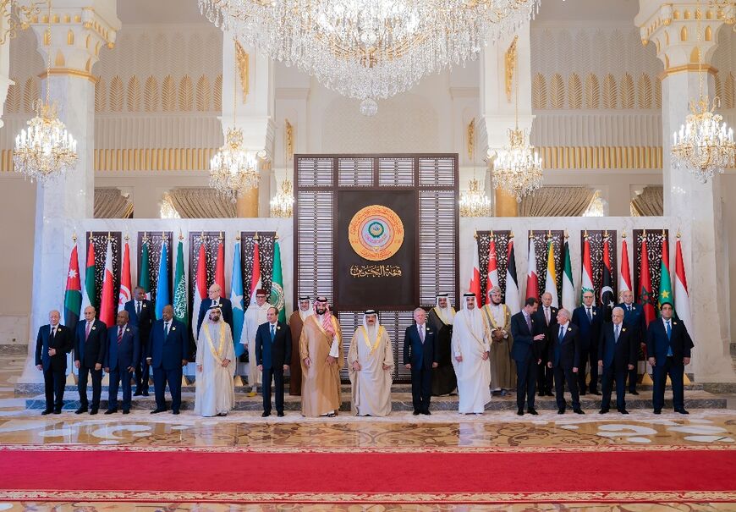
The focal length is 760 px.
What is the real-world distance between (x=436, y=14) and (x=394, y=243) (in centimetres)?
283

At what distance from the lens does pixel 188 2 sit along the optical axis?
14.9 metres

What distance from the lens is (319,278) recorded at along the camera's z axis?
948 cm

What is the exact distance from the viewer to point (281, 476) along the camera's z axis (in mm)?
5527

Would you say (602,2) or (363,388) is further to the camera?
(602,2)

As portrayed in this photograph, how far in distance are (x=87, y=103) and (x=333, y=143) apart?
6144 mm

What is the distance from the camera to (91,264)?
9539 millimetres

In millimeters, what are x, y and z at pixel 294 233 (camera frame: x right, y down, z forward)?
(-921, -287, 9508)

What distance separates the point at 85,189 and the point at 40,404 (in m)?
2.93

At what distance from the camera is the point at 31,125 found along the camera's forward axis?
881cm

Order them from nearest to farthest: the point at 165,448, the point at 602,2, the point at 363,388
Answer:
the point at 165,448
the point at 363,388
the point at 602,2

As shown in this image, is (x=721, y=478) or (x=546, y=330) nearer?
(x=721, y=478)

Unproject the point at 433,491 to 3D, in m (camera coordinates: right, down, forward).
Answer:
(0.44, 1.59, 5.12)

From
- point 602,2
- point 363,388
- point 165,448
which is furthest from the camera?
point 602,2

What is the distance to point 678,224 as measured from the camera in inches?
383

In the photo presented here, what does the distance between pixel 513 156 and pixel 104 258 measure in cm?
568

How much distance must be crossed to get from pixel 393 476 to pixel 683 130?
19.4ft

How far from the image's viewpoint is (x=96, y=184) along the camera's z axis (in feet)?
50.1

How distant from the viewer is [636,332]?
8.44 m

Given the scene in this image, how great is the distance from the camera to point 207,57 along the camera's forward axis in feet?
50.7

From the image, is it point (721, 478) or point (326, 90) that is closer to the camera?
point (721, 478)

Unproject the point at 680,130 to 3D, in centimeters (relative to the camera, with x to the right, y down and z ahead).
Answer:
(369, -148, 893)

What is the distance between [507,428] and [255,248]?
3896 millimetres
